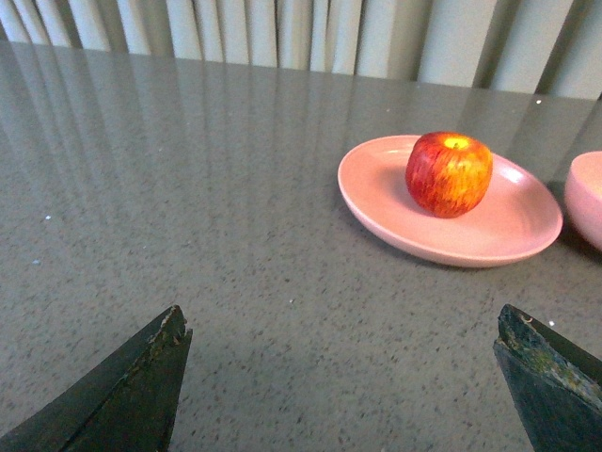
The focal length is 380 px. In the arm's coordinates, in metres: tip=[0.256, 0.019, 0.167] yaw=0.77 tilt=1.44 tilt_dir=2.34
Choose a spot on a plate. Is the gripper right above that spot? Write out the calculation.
Plate: pixel (514, 223)
Where the gripper would land: below the image
Gap right in the image: about 0.190 m
Gap up in the image: about 0.203 m
Image right, in the arm's axes = (cos(yaw), sin(yaw)) = (cos(0.77), sin(0.77)) = (0.718, 0.696)
Image up, in the arm's axes = (-sin(yaw), cos(yaw)) = (-0.696, 0.718)
Move = gap right * image right + gap up * image up = 0.190 * (0.718, 0.696) + 0.203 * (-0.696, 0.718) = (-0.005, 0.278) m
New position = tip + move = (0.256, 0.019) + (-0.005, 0.278) = (0.251, 0.297) m
Distance to move = sqrt((-0.005)^2 + 0.278^2) = 0.278 m
Lined up (within 0.02 m)? 0.278 >= 0.02, so no
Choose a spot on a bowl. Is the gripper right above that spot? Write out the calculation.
Bowl: pixel (590, 198)
Where the gripper would land: below the image
Gap right in the image: about 0.214 m
Gap up in the image: about 0.172 m
Image right, in the arm's axes = (cos(yaw), sin(yaw)) = (cos(0.77), sin(0.77)) = (0.718, 0.696)
Image up, in the arm's axes = (-sin(yaw), cos(yaw)) = (-0.696, 0.718)
Move = gap right * image right + gap up * image up = 0.214 * (0.718, 0.696) + 0.172 * (-0.696, 0.718) = (0.034, 0.272) m
New position = tip + move = (0.256, 0.019) + (0.034, 0.272) = (0.290, 0.291) m
Distance to move = sqrt(0.034^2 + 0.272^2) = 0.274 m
Lined up (within 0.02 m)? 0.274 >= 0.02, so no
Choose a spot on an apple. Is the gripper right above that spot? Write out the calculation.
Apple: pixel (450, 164)
Where the gripper would land: below the image
Gap right in the image: about 0.112 m
Gap up in the image: about 0.202 m
Image right, in the arm's axes = (cos(yaw), sin(yaw)) = (cos(0.77), sin(0.77)) = (0.718, 0.696)
Image up, in the arm's axes = (-sin(yaw), cos(yaw)) = (-0.696, 0.718)
Move = gap right * image right + gap up * image up = 0.112 * (0.718, 0.696) + 0.202 * (-0.696, 0.718) = (-0.060, 0.223) m
New position = tip + move = (0.256, 0.019) + (-0.060, 0.223) = (0.196, 0.242) m
Distance to move = sqrt((-0.060)^2 + 0.223^2) = 0.231 m
Lined up (within 0.02 m)? 0.231 >= 0.02, so no
